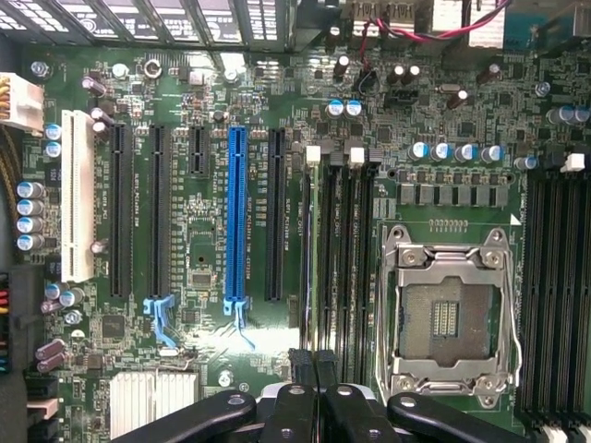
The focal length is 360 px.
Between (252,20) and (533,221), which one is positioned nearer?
(252,20)

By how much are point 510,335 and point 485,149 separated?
0.105 m

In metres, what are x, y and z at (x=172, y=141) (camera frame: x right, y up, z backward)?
(-0.066, 0.045, -0.195)

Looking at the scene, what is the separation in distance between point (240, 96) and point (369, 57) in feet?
0.241

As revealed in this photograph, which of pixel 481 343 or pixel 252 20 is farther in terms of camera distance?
pixel 481 343

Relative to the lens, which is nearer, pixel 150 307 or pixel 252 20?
pixel 252 20

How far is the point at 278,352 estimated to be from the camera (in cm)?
20.2

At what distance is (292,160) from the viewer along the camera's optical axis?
0.198m

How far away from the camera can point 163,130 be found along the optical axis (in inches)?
7.43

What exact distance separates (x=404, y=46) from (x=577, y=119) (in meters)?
0.103

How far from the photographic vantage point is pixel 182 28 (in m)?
0.175

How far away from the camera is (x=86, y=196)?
18.8 cm

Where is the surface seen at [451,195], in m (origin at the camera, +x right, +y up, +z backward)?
(0.085, 0.017, -0.196)

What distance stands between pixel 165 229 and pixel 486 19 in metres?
0.187

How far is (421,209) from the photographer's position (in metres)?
0.202

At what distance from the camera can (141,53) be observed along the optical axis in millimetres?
193

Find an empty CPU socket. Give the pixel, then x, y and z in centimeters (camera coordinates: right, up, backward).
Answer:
[449, 315], at (8.6, -5.0, -20.2)

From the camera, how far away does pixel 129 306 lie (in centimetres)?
19.8
